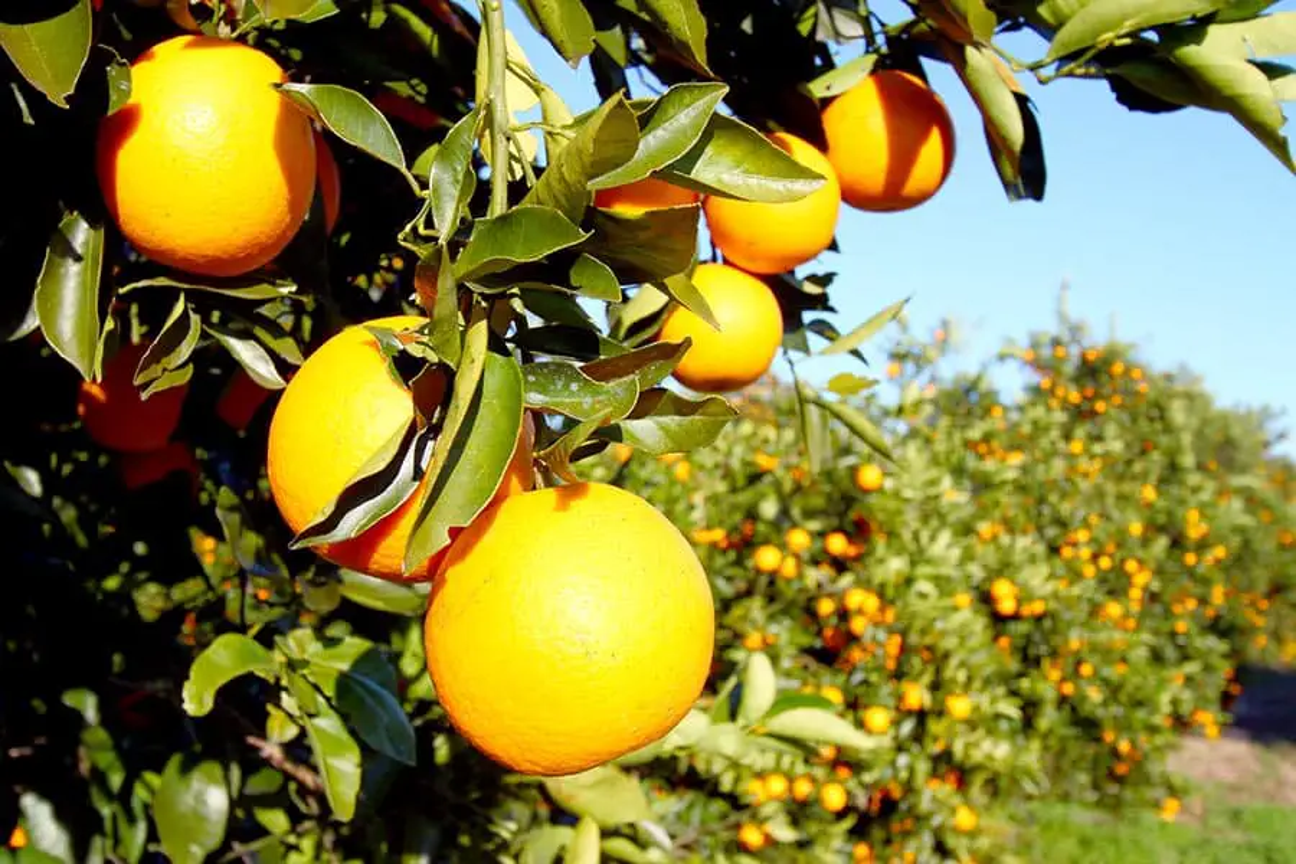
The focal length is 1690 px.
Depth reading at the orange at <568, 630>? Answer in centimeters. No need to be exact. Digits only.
45
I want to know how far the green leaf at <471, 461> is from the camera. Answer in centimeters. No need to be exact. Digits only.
44
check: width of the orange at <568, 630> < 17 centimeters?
yes
